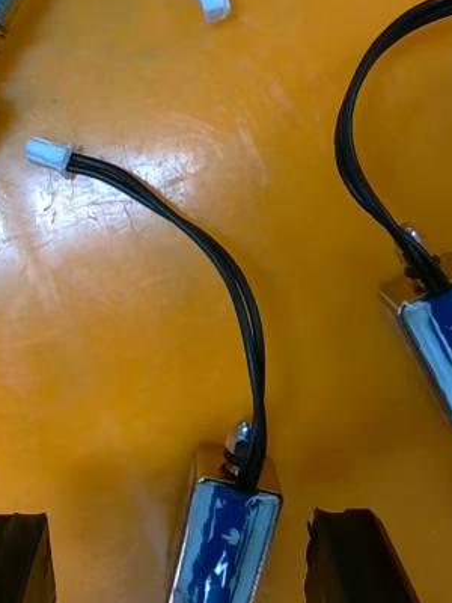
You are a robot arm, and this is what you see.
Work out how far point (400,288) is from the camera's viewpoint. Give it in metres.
About 0.105 m.
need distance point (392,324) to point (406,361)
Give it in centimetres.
roughly 0.8 cm
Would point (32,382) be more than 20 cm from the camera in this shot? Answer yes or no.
No
